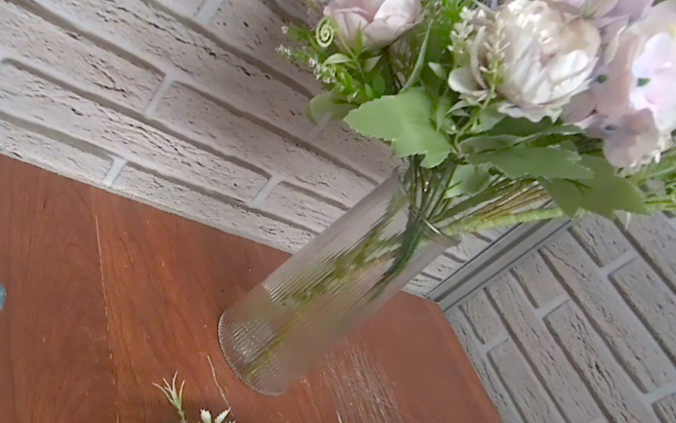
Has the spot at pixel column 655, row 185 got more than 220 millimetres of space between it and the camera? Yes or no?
Yes.

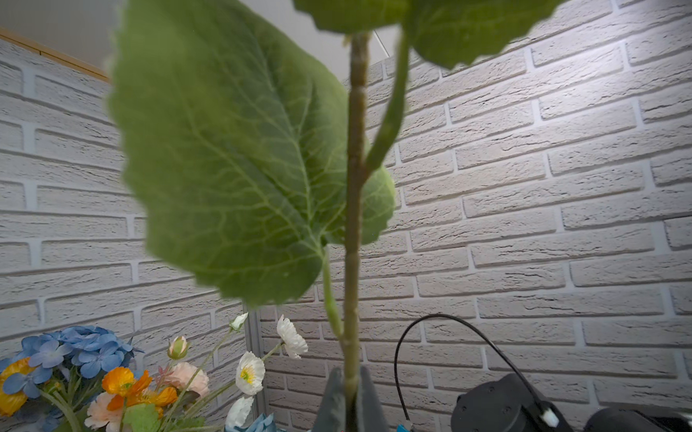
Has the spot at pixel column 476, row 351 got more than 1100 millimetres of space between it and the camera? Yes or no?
No.

